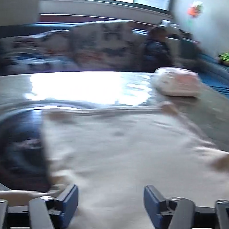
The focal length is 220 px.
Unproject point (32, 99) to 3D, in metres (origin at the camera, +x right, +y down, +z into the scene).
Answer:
(-0.180, -0.036, 0.446)

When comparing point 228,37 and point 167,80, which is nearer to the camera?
point 167,80

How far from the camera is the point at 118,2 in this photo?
2.733 meters

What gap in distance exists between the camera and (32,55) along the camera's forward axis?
5.343 feet

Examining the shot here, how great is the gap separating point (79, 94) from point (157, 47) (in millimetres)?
1602

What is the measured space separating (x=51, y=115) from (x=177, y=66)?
82.79 inches

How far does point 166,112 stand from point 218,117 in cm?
16.1

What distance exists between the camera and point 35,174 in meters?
0.258

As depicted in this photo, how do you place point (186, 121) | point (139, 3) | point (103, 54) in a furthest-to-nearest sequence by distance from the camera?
1. point (139, 3)
2. point (103, 54)
3. point (186, 121)

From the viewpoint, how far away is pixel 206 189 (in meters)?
0.261

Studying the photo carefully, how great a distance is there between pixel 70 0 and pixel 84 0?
0.606 feet

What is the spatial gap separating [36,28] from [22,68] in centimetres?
49.6

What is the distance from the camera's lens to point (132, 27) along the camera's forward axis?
204.7 centimetres

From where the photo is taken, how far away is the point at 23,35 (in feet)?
5.529

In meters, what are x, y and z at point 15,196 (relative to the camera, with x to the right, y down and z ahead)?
(-0.110, 0.088, 0.205)

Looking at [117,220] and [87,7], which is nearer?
[117,220]

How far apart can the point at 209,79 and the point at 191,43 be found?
0.643m

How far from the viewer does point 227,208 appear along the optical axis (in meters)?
0.079

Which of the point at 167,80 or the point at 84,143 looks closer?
the point at 84,143

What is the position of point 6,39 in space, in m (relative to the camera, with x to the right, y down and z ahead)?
(-0.903, -0.659, 1.575)

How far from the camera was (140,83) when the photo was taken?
2.073 ft

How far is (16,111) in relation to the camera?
0.393m

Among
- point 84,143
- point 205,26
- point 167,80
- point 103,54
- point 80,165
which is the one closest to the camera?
point 80,165
